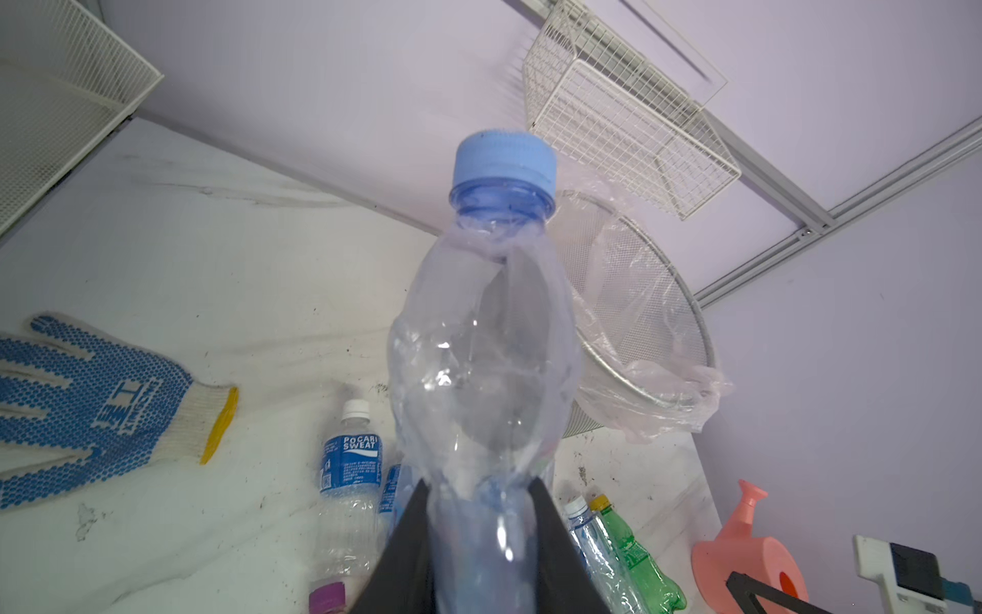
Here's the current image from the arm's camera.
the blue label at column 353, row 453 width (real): 6 cm
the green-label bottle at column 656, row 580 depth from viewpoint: 47 cm
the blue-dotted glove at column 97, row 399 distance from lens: 33 cm
